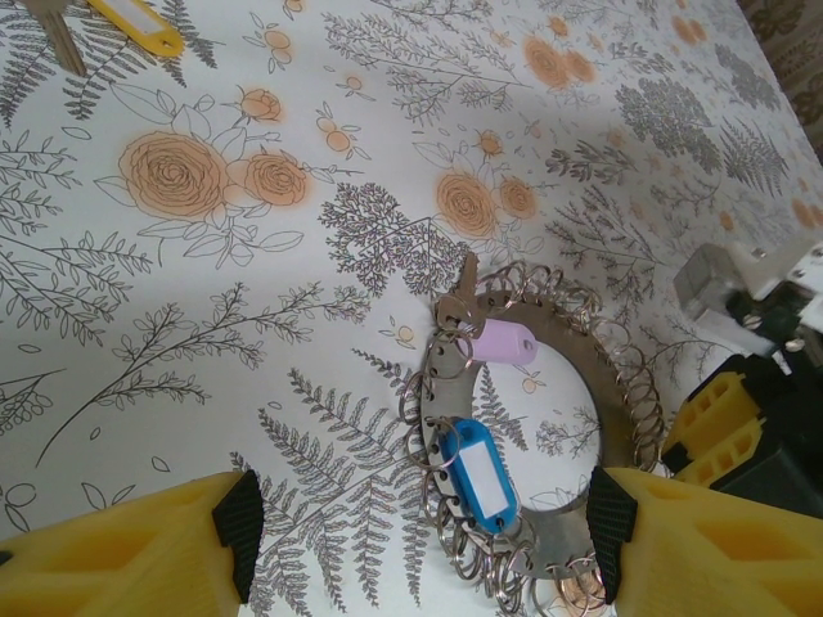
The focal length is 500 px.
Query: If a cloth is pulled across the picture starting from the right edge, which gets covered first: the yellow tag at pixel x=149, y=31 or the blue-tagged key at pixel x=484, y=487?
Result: the blue-tagged key
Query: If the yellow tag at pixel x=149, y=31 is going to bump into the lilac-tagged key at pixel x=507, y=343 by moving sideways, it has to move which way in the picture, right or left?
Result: right
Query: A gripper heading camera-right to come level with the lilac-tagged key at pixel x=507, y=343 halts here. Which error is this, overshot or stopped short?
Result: stopped short
